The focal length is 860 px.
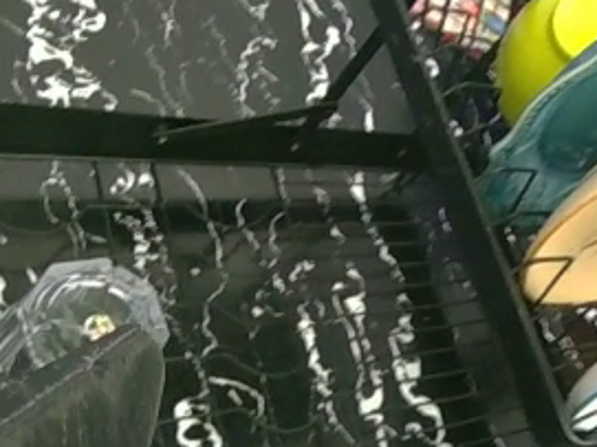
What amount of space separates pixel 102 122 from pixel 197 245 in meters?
0.108

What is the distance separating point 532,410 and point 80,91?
1.331 ft

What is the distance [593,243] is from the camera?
407 millimetres

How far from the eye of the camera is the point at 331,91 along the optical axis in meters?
0.544

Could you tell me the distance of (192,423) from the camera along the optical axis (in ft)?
1.722

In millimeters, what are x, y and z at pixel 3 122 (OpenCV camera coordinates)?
(-162, -56, 509)

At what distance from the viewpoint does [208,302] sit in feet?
1.880

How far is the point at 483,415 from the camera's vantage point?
0.629 m

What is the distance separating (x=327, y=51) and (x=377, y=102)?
0.204 ft

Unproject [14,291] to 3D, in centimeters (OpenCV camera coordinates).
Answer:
(-16.0, 3.9, 51.9)

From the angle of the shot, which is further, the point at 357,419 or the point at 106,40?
the point at 106,40

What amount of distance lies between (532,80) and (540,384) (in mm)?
188

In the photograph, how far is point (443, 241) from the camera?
703 mm

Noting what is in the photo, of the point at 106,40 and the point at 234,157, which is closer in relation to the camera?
the point at 234,157

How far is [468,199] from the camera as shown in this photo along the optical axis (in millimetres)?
362

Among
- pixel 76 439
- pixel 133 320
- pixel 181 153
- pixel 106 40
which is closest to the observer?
pixel 76 439

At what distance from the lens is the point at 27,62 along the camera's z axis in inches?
23.88

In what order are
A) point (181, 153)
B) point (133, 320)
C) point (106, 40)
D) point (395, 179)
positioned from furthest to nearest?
point (395, 179)
point (106, 40)
point (181, 153)
point (133, 320)

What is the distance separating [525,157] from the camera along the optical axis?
0.377m

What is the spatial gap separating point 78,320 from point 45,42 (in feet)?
0.932

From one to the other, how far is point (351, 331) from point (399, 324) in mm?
44

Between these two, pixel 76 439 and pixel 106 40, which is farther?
pixel 106 40

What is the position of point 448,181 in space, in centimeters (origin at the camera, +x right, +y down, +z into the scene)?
(6.6, -1.8, 37.3)
